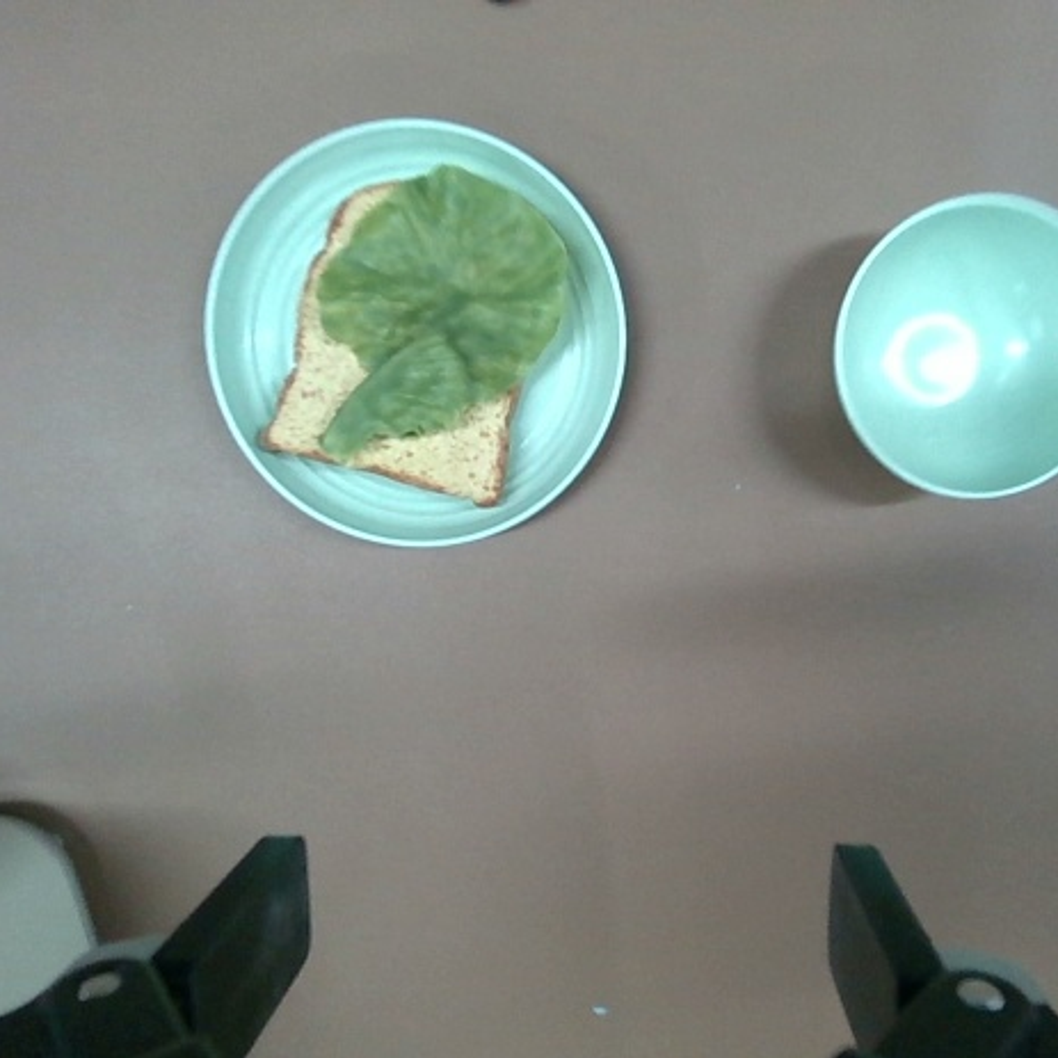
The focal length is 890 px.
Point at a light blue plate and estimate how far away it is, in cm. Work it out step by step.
Pixel: (282, 222)
Opposite edges: (415, 119), (415, 544)
Size in the image = 544 - 119 = 425 px
Actual size ≈ 20.0 cm
Depth = focal length × actual size / size in the image = 890 × 20.0 / 425 = 41.9 cm
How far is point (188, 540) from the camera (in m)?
0.453
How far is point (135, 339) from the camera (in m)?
0.439
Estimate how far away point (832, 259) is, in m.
0.445
